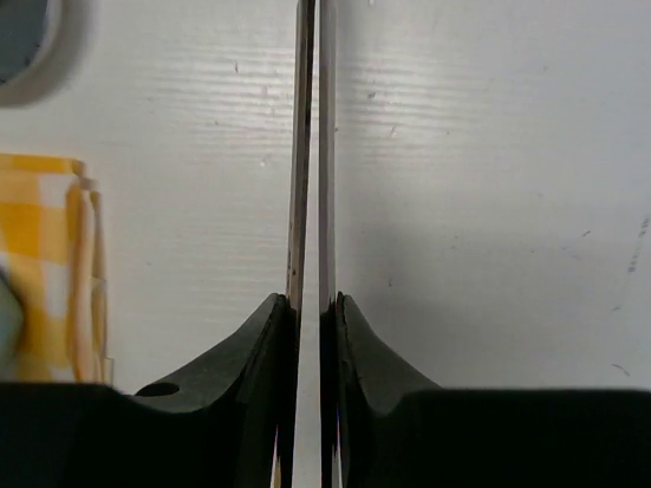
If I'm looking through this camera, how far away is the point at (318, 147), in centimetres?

21.3

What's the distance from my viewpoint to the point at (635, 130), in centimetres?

19.6

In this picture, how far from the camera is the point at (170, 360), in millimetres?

235

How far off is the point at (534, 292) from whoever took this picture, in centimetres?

20.9

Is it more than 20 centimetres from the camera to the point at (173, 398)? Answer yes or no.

no

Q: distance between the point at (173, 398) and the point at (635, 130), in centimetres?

21.3

